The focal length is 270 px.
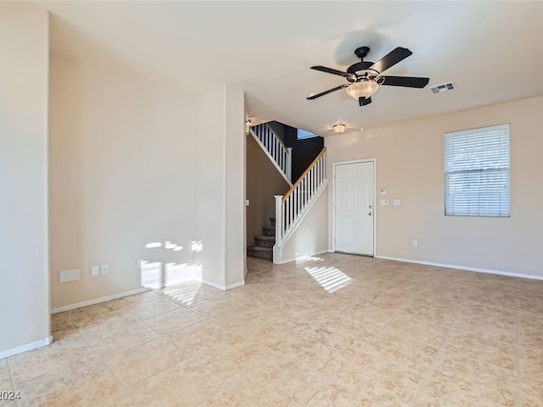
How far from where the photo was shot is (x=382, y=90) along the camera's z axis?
3860 millimetres

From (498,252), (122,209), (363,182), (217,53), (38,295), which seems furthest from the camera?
(363,182)

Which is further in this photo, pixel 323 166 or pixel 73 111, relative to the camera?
pixel 323 166

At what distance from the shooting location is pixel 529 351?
219cm

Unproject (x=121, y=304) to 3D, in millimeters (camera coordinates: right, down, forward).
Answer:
(-1764, 1192, 3218)

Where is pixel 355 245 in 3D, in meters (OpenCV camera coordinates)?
(1.90, 0.95, 6.17)

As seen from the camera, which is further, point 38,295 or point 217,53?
point 217,53

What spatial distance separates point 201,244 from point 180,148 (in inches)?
57.5

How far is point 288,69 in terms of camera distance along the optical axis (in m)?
3.23

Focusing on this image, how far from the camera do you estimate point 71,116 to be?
120 inches

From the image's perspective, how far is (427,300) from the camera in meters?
3.33

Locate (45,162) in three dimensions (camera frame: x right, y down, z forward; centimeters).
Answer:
(-192, -35, 232)

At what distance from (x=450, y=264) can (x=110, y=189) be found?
5606 millimetres

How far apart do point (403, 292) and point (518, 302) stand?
49.0 inches

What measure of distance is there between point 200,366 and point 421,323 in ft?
6.98

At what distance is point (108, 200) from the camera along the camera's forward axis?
10.9 ft

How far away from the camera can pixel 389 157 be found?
5655 millimetres

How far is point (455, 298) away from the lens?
3.39m

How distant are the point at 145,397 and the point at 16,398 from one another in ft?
2.60

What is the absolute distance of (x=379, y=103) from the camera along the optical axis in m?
4.38

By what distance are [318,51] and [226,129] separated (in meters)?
1.53

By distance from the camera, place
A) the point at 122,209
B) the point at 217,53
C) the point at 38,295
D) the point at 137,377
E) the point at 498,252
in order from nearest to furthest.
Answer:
the point at 137,377
the point at 38,295
the point at 217,53
the point at 122,209
the point at 498,252
